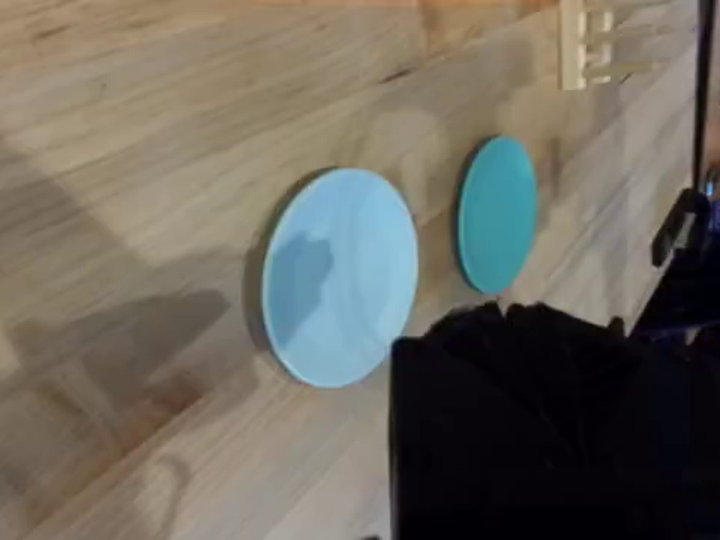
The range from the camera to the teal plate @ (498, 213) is 40.3 centimetres.
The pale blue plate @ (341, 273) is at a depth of 28.6 centimetres.
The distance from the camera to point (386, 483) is 35.0 centimetres.
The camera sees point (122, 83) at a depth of 19.5 centimetres.
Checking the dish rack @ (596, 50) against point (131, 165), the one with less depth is point (131, 165).
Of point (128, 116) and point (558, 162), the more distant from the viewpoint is point (558, 162).
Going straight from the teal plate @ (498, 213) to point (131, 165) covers 27.5 centimetres.
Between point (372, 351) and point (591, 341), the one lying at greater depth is point (372, 351).
